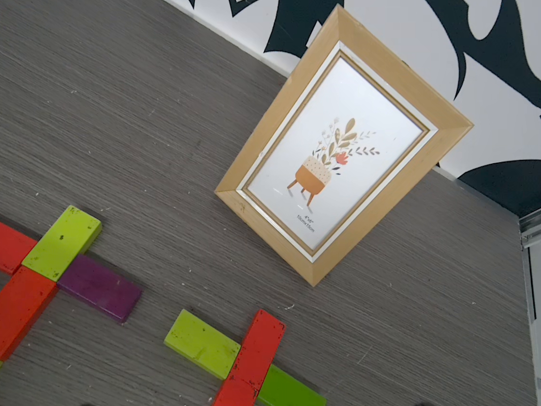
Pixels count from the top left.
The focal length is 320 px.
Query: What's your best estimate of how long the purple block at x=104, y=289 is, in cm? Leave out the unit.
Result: 6.0
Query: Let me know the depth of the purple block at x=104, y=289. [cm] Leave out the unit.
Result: 26.2
